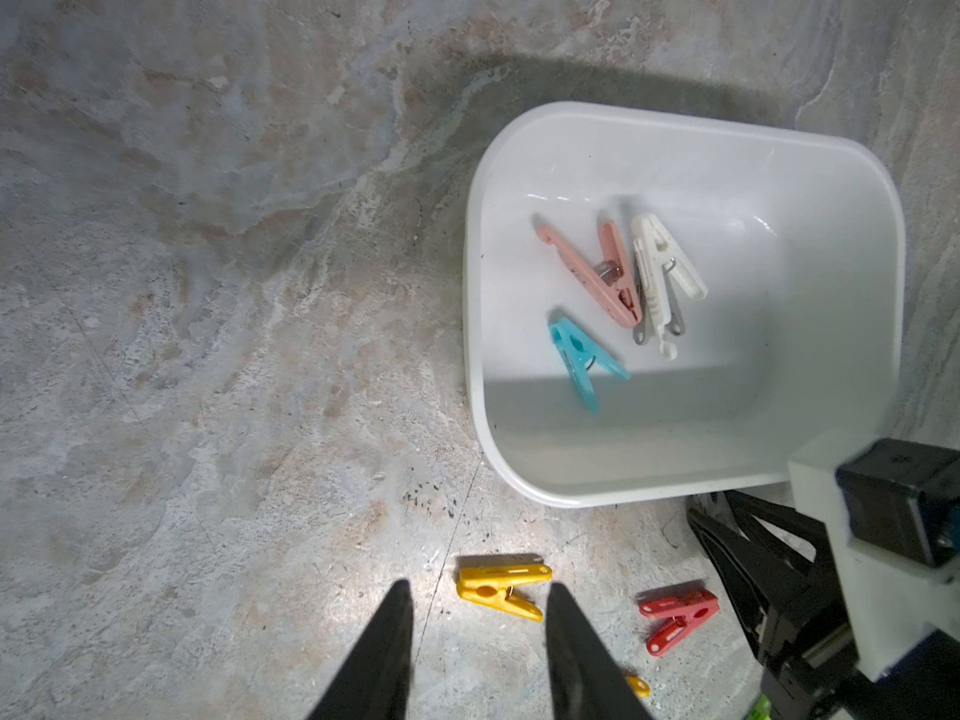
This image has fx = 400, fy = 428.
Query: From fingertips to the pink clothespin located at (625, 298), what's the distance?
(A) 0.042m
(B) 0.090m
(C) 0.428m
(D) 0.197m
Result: D
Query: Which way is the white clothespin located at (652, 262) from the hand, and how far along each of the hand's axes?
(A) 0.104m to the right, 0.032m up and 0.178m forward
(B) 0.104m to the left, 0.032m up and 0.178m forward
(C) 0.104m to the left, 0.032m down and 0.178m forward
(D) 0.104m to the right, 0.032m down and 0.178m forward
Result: A
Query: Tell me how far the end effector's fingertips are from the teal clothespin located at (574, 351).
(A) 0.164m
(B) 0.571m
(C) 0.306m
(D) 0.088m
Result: A
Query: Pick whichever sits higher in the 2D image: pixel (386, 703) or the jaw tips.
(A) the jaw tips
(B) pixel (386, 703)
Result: A
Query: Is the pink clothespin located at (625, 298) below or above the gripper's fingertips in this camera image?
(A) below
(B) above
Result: B
